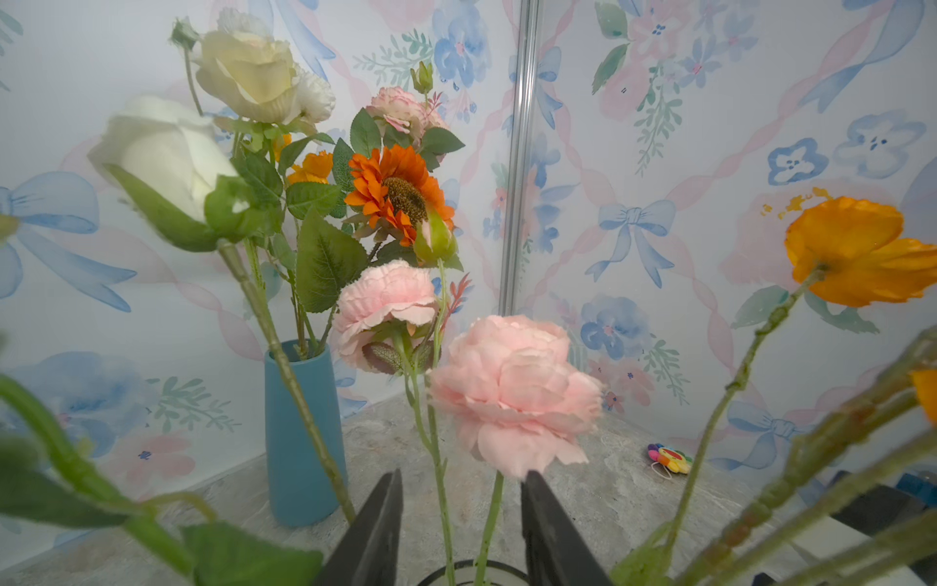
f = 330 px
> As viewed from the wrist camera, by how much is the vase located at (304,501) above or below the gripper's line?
31.1 cm down.
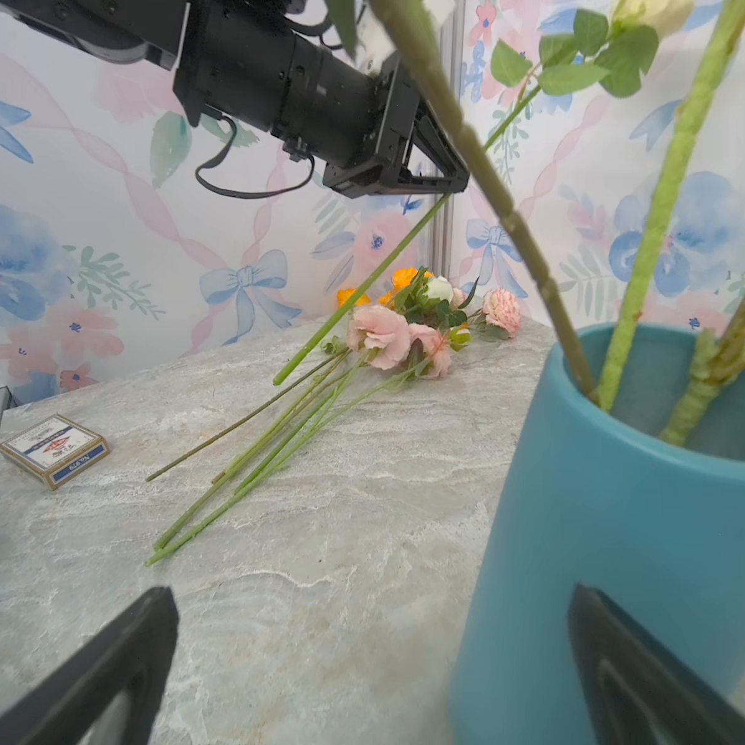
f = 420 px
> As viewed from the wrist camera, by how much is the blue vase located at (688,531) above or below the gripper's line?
1.3 cm up.
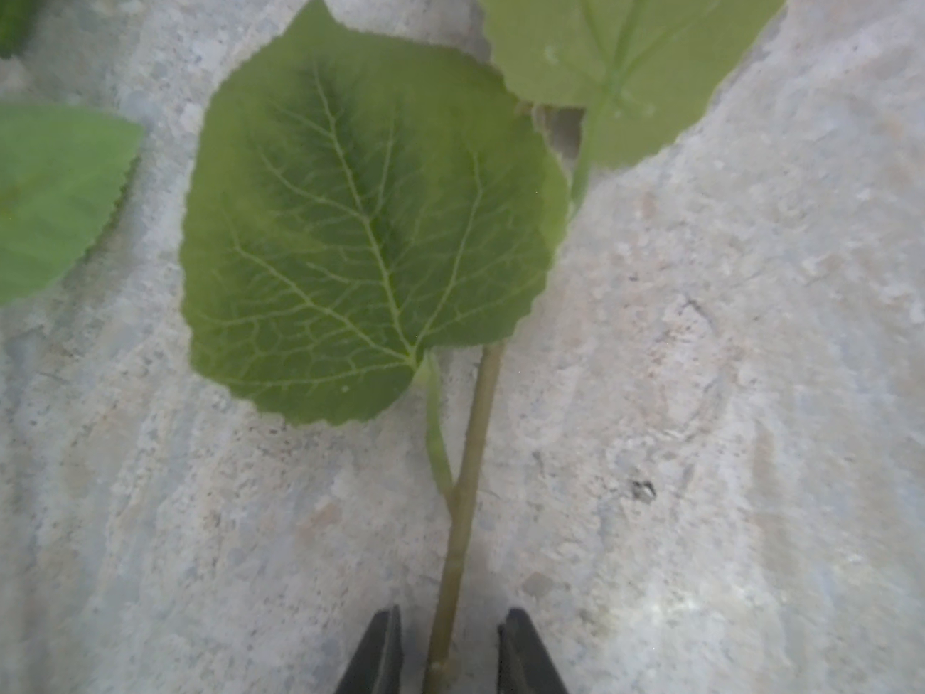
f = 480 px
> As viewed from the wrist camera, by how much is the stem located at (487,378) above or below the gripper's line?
3.8 cm up.
